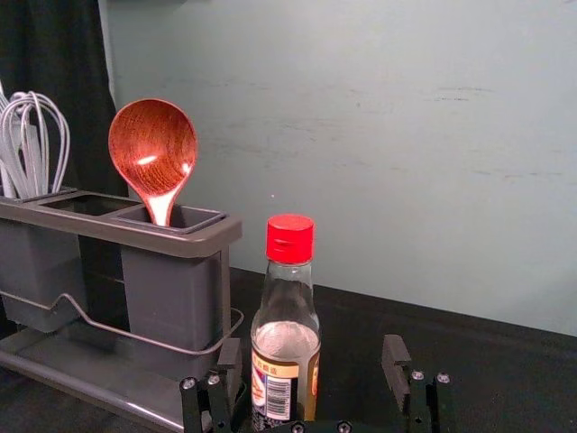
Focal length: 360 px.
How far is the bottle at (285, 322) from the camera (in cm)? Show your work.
Real span ≈ 4.4 cm
Edge pixels: (252, 322), (319, 322)
Span in the image = 319 − 252 = 67 px
Distance from the camera = focal length × real span ÷ span in the image = 360 × 4.4 ÷ 67 = 23.6 cm
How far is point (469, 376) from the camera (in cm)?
33.9
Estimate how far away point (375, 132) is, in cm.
71.3
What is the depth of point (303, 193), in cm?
80.1
